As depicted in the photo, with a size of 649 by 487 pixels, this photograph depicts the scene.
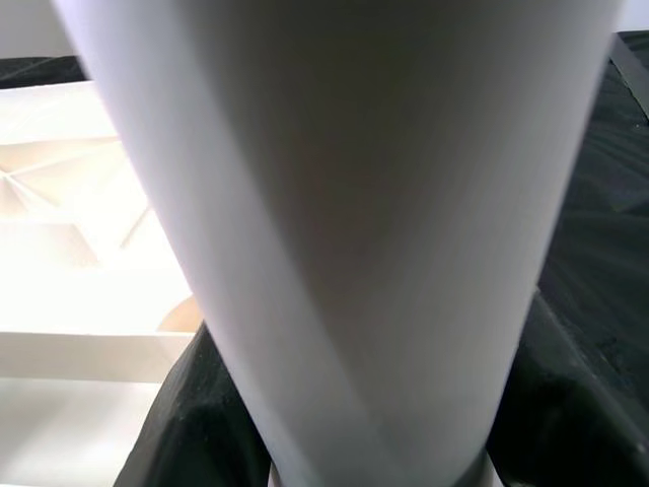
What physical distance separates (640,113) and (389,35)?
502 mm

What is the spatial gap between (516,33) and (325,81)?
0.064ft

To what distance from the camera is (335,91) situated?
0.043 m

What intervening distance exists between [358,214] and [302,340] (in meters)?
0.021

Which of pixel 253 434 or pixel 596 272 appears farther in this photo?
pixel 596 272

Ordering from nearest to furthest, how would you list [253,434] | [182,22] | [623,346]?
[182,22] → [253,434] → [623,346]

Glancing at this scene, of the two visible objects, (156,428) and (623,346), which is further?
(623,346)

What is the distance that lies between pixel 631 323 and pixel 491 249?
0.228m

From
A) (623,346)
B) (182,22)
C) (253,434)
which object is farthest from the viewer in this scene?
(623,346)

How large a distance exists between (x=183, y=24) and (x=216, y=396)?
4.8cm

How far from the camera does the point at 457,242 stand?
0.052 metres

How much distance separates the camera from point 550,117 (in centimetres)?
4.7

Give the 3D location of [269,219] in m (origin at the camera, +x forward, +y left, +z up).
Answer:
(0.050, 0.007, 0.002)

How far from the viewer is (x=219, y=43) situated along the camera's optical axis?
4.1 cm

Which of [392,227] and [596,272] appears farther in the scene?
[596,272]

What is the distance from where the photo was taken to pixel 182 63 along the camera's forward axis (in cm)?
4.3

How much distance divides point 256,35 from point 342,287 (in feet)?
0.103

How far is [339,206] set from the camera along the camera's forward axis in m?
0.048

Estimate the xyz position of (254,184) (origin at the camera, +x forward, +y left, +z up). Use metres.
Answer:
(0.049, 0.008, 0.006)

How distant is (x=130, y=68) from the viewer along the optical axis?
45mm

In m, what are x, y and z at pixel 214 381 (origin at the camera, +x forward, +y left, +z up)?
(0.060, 0.016, -0.021)

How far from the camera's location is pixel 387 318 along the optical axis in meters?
0.057

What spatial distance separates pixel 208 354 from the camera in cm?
6.4
